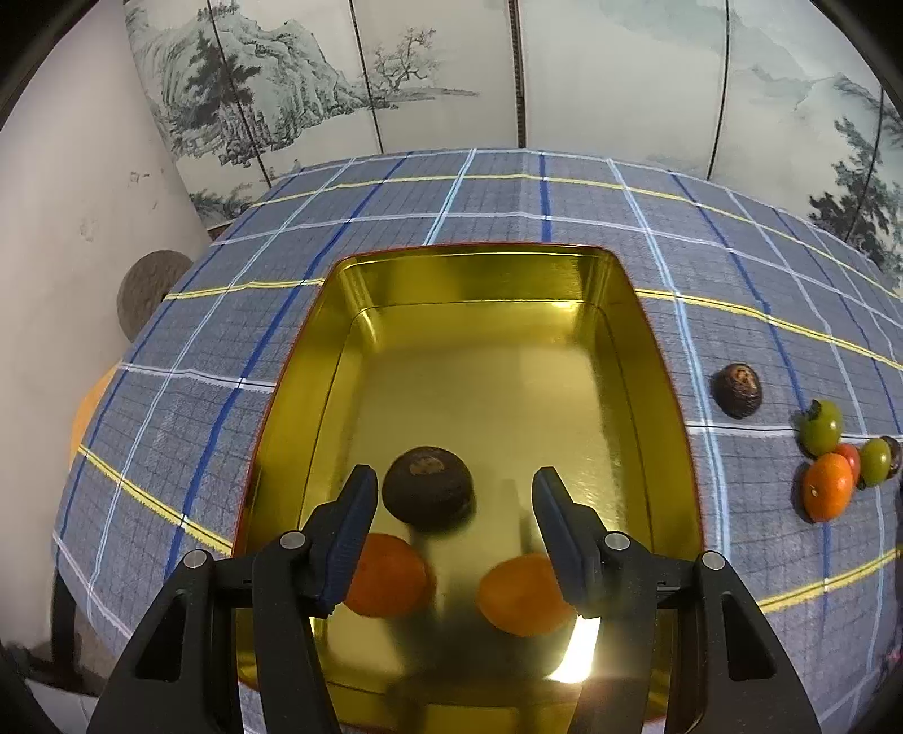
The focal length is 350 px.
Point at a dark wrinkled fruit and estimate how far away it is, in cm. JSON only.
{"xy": [428, 488], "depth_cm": 14.0}
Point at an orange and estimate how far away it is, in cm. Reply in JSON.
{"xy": [390, 576], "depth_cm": 11.6}
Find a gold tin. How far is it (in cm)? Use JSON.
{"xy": [649, 361], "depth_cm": 14.8}
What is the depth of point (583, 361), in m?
0.20
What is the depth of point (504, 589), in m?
0.11
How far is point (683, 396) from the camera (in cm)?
17.8
